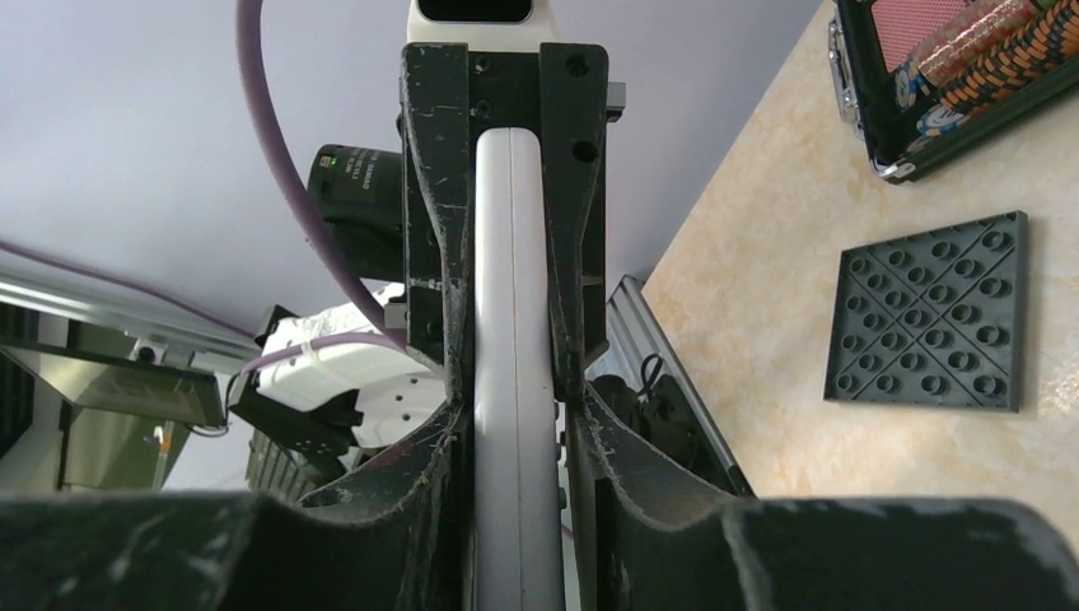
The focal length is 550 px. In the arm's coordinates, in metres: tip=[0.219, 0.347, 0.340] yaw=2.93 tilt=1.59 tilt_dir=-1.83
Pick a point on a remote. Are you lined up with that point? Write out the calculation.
Remote: pixel (515, 382)
Going straight down, the gripper lands: right of the image
Offset right in the image: about 0.026 m, ignoring height (the point only appears left of the landing spot because of the viewpoint)
Offset up in the image: about -0.020 m
Image right, in the arm's axes = (cos(yaw), sin(yaw)) = (cos(2.93), sin(2.93)) = (-0.978, 0.210)
Image up, in the arm's axes = (-sin(yaw), cos(yaw)) = (-0.210, -0.978)
Move = offset right * image right + offset up * image up = 0.026 * (-0.978, 0.210) + (-0.020) * (-0.210, -0.978) = (-0.021, 0.025) m
Target = tip + move = (0.219, 0.347) + (-0.021, 0.025) = (0.198, 0.372) m
Length of the move = sqrt((-0.021)^2 + 0.025^2) = 0.033 m
Lined up (within 0.02 m)? 0.033 >= 0.02, so no
